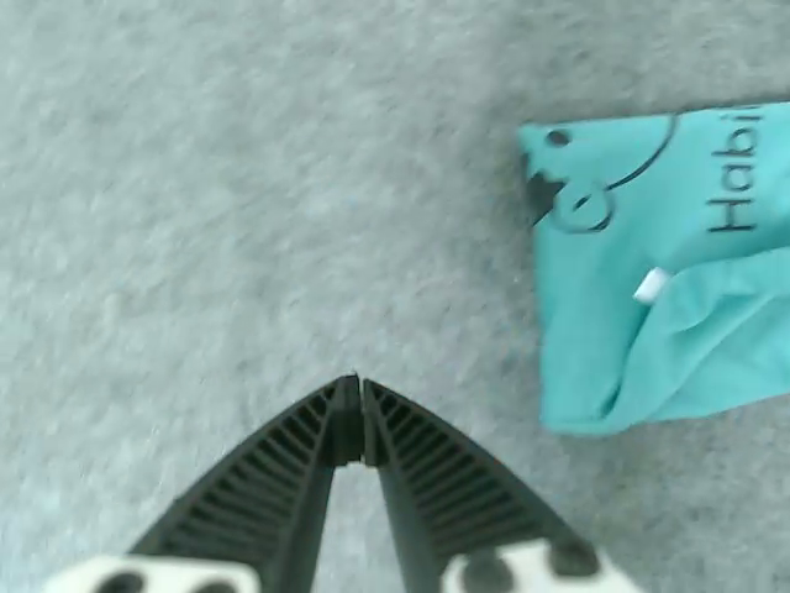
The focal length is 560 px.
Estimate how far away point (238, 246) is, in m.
0.285
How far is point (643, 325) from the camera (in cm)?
23.9
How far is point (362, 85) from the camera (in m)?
0.284
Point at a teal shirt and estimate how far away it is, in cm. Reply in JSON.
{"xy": [661, 273], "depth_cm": 24.6}
